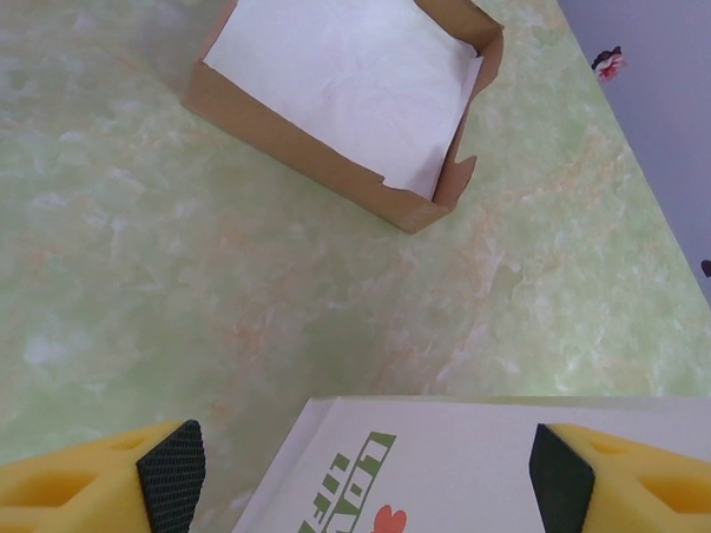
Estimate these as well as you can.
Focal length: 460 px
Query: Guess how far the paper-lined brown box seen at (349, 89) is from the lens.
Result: around 36.9 cm
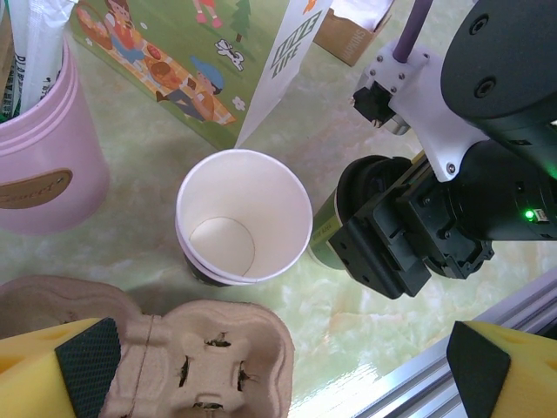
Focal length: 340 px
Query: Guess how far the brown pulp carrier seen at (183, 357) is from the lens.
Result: around 26.5 cm
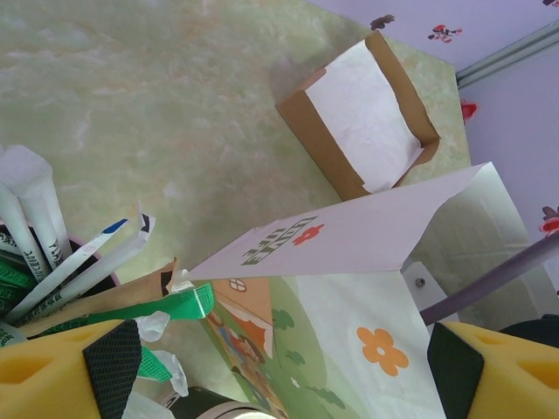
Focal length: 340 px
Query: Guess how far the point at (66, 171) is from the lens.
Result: around 30.8 cm
